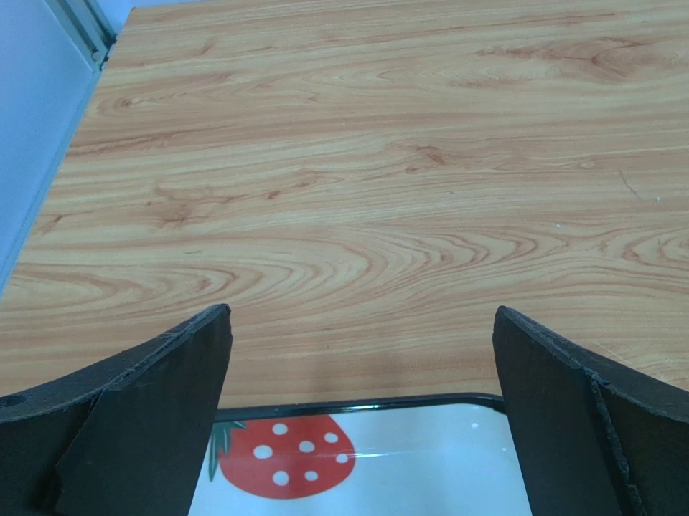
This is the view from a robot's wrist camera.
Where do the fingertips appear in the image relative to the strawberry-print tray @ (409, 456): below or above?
above
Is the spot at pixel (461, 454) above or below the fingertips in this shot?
below
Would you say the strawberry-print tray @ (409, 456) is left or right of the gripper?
right
